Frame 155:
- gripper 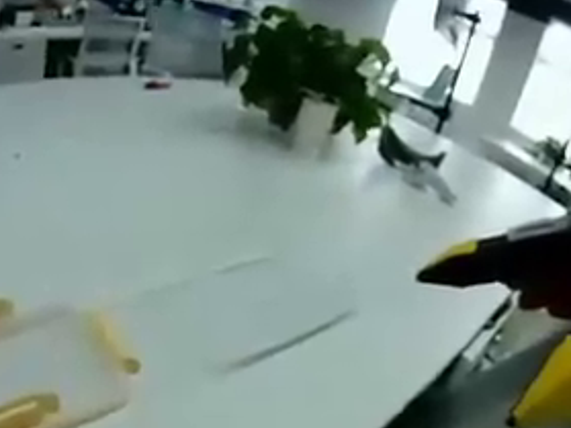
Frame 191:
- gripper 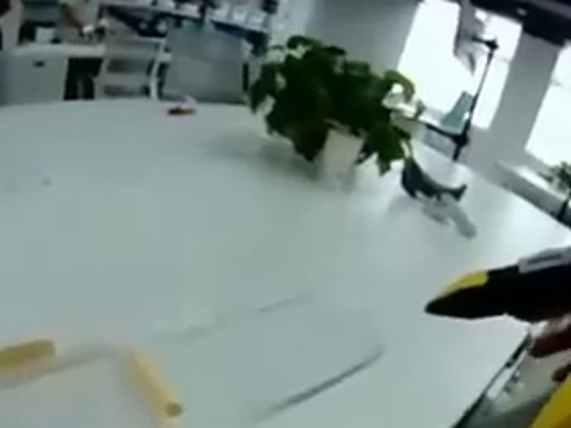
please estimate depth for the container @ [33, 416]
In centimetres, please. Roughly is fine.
around 24 centimeters
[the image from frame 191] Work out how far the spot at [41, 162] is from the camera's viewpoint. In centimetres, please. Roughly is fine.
around 66 centimeters
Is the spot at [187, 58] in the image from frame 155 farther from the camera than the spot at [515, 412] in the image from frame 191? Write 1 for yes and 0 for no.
1
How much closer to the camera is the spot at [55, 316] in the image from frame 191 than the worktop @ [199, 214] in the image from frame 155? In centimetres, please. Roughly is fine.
19 centimeters
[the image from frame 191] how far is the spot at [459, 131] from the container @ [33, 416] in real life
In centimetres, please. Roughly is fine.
around 238 centimeters
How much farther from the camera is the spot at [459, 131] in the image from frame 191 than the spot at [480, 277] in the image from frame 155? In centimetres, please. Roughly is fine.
198 centimeters
